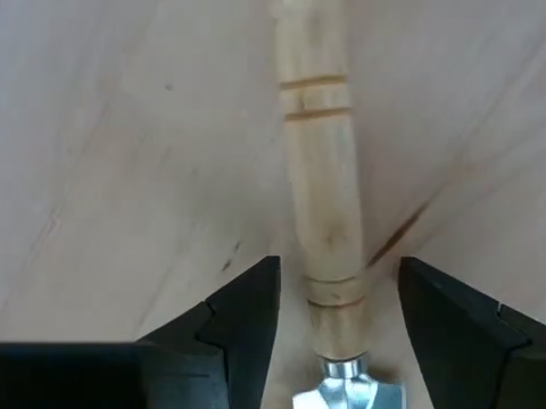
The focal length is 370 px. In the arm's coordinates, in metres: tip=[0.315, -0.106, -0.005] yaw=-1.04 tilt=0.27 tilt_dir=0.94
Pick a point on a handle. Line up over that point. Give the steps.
Handle: at (322, 205)
Going straight down, the gripper lands at: (338, 272)
Error right in the image: about -0.004 m
Error up in the image: about 0.021 m
Image right, in the arm's axes = (cos(yaw), sin(yaw)) = (cos(-1.04), sin(-1.04)) = (0.506, -0.862)
Image up, in the arm's axes = (-sin(yaw), cos(yaw)) = (0.862, 0.506)
Move = error right * image right + error up * image up = -0.004 * (0.506, -0.862) + 0.021 * (0.862, 0.506) = (0.016, 0.014) m
Target = tip + move = (0.315, -0.106) + (0.016, 0.014) = (0.331, -0.092) m
Distance to move = sqrt(0.016^2 + 0.014^2) = 0.021 m
Lined up to begin with (within 0.02 m)? 0.021 >= 0.02, so no
